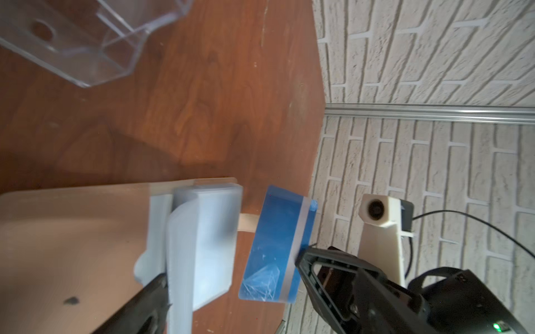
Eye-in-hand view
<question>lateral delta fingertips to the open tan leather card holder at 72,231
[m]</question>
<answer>0.094 meters to the left</answer>
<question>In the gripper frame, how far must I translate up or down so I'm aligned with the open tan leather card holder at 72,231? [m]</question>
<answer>0.022 meters up</answer>
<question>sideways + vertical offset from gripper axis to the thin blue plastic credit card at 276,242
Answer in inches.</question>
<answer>0.4 inches to the right / 1.6 inches down</answer>
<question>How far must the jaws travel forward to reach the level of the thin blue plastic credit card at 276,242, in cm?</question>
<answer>Around 6.1 centimeters</answer>
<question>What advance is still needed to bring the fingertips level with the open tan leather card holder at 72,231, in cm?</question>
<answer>Around 0.7 centimeters</answer>
